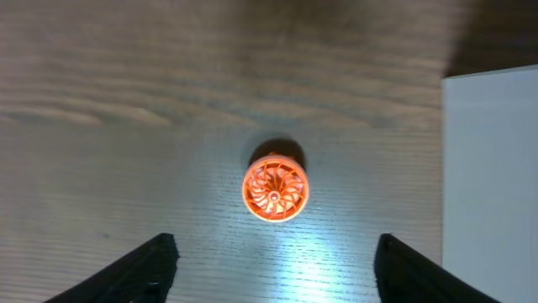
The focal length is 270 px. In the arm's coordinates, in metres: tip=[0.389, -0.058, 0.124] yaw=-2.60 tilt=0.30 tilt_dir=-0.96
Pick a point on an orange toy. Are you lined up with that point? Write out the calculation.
Orange toy: at (275, 182)
Where the gripper would land: (272, 173)
Gap right in the picture ≈ 0.002 m
Gap up in the picture ≈ -0.006 m
Picture right, in the arm's axes = (cos(yaw), sin(yaw)) = (cos(-2.60), sin(-2.60)) = (-0.857, -0.516)
Picture up, in the arm's axes = (-sin(yaw), cos(yaw)) = (0.516, -0.857)
Move = gap right * picture right + gap up * picture up = 0.002 * (-0.857, -0.516) + (-0.006) * (0.516, -0.857) = (-0.005, 0.004) m
Target = tip + move = (0.389, -0.058) + (-0.005, 0.004) = (0.384, -0.054) m
Length of the move = sqrt((-0.005)^2 + 0.004^2) = 0.006 m
Lined up (within 0.02 m)? 0.006 < 0.02, so yes
